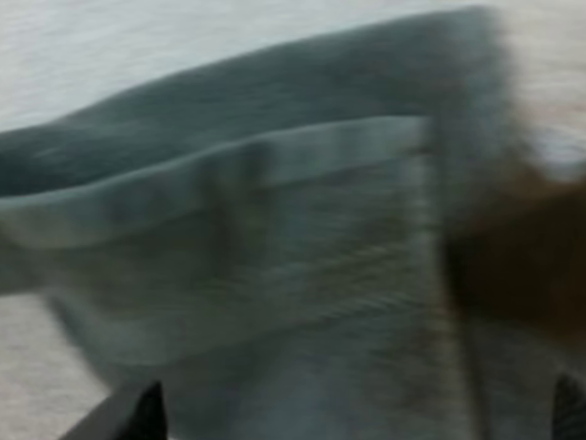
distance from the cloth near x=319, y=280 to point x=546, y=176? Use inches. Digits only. 3.5
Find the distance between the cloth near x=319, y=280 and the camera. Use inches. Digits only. 11.0
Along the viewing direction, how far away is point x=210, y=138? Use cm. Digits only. 29.7
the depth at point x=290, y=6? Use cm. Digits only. 29.4
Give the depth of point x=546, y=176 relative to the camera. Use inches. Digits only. 10.3
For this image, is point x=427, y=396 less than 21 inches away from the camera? Yes
